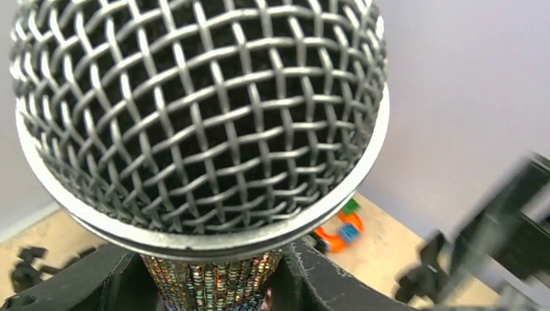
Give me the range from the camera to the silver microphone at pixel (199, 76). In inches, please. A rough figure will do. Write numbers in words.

two inches

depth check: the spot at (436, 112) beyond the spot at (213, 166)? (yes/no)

yes

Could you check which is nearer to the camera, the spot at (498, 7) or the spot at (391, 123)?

the spot at (498, 7)

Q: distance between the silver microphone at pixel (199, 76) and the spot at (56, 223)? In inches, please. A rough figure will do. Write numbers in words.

thirty inches

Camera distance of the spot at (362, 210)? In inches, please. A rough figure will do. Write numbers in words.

thirty-five inches

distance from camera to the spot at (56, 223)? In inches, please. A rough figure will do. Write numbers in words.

twenty-seven inches

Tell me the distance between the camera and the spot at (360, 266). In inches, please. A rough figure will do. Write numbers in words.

thirty-one inches

